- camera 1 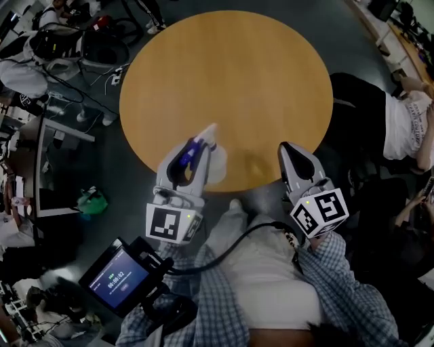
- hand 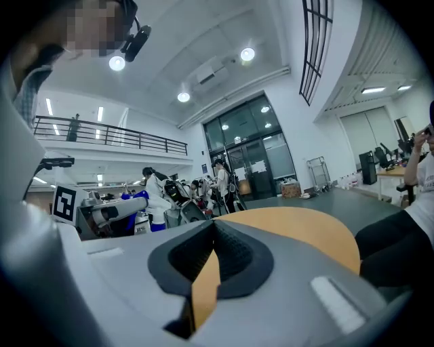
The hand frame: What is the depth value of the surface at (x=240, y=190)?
Around 3.49 m.
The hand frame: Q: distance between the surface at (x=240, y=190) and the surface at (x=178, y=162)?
Roughly 2.49 m in a straight line.
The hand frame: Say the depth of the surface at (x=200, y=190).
Depth: 3.47 m.
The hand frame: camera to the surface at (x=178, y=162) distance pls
It's roughly 3.76 m from the lens.
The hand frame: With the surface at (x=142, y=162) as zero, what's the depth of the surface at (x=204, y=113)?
The surface at (x=204, y=113) is farther by 1.02 m.
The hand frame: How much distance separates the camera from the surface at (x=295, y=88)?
Looks like 2.19 m.
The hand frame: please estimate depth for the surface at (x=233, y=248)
I'd estimate 0.07 m.
